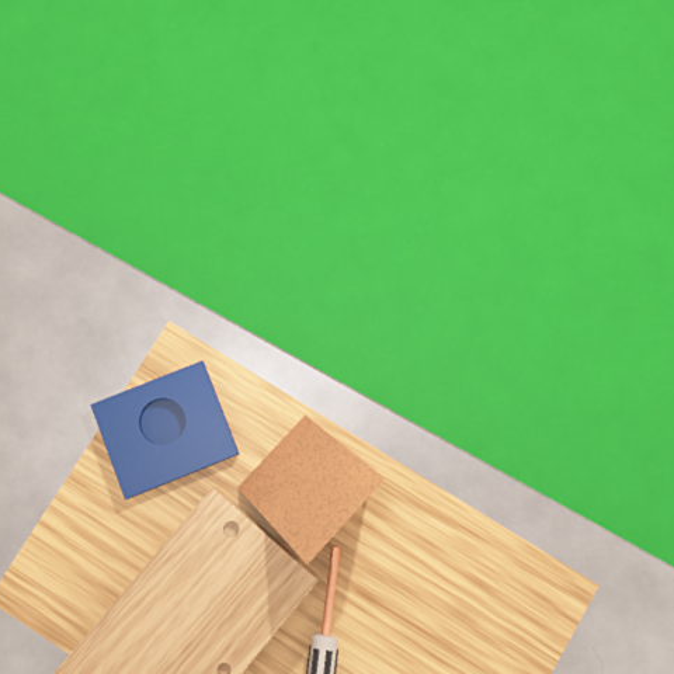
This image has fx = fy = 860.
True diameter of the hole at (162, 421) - 4.1 cm
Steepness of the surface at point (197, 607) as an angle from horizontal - 0°
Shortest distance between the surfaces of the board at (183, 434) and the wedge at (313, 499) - 1.8 cm
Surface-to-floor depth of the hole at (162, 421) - 1.1 cm
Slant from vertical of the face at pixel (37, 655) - 90°
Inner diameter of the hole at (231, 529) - 1.3 cm
